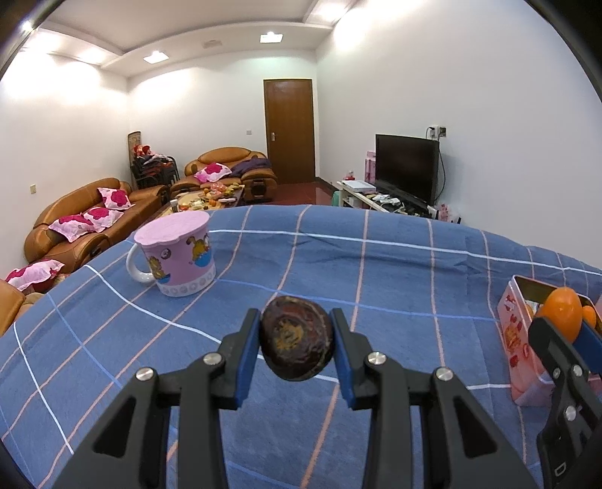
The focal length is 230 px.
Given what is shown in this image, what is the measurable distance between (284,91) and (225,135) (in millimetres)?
1354

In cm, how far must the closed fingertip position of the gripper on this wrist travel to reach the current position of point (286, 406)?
7.6

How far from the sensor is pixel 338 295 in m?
0.25

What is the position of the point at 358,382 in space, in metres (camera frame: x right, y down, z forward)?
(0.022, 0.044, 0.070)

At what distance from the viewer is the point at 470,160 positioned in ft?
3.31

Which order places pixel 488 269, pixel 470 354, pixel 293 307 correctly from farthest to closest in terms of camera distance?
1. pixel 488 269
2. pixel 470 354
3. pixel 293 307

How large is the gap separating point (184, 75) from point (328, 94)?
2648mm

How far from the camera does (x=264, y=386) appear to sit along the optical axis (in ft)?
0.52

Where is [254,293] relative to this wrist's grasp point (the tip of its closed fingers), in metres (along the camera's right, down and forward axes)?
(-0.045, 0.007, 0.131)

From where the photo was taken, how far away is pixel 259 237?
12.95 inches

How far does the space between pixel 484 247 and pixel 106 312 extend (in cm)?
50.8

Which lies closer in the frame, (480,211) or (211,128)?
(480,211)

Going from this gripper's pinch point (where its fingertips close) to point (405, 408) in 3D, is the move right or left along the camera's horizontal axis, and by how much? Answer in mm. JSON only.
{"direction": "right", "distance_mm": 33}

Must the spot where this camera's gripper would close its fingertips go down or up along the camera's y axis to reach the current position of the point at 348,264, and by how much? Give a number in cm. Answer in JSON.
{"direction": "up", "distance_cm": 2.6}

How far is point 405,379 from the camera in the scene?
0.06 metres

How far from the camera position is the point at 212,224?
378mm

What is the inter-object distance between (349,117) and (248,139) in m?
1.95

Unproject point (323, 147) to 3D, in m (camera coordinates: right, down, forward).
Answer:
(0.521, -1.955, 3.771)

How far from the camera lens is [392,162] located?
163.9cm

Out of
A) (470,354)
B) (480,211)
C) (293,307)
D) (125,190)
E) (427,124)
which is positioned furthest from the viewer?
(125,190)

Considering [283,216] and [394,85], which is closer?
[283,216]

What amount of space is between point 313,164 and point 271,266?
432.5 cm

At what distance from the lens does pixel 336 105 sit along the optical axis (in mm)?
2860

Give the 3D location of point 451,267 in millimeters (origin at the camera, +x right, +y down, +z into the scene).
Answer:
(195, 13, 238)

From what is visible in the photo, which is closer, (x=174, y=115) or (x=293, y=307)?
(x=293, y=307)

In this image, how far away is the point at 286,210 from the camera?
13.32 inches

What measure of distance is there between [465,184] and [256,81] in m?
3.88
